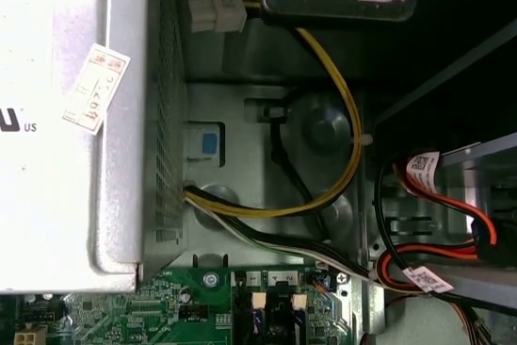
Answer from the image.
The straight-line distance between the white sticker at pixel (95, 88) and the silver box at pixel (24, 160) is 0.017 m.
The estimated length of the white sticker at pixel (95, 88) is 0.014 m.
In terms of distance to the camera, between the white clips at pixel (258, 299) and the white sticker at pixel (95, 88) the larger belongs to the white clips.
